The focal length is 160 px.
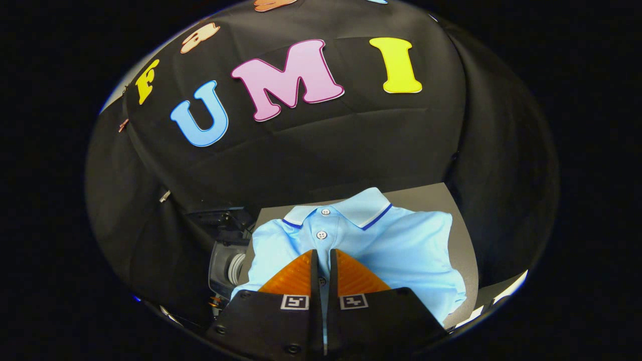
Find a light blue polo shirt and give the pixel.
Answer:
[395, 250]

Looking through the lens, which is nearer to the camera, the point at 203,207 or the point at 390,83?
the point at 390,83

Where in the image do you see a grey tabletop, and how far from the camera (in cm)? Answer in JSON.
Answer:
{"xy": [432, 197], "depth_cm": 24.9}

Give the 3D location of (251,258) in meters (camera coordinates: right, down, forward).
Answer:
(-0.148, 0.164, 0.274)

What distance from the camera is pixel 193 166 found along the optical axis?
27.32 inches

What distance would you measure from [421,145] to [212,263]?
44.01 inches

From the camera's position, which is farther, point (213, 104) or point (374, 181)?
point (374, 181)

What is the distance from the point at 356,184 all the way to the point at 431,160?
0.410 m

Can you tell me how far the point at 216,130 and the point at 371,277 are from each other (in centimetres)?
79.1

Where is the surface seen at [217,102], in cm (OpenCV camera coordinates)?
(-44.3, -40.3, 47.9)

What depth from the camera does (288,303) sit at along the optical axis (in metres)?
0.061

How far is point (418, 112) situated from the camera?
20.20 inches

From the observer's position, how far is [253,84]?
0.452 metres

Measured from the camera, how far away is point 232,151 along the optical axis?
65.6cm

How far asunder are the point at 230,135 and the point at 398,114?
703 mm

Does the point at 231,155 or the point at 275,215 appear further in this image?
the point at 231,155

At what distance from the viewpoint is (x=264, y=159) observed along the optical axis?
0.699 m

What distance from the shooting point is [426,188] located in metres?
0.268

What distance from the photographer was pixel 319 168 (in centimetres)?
73.7
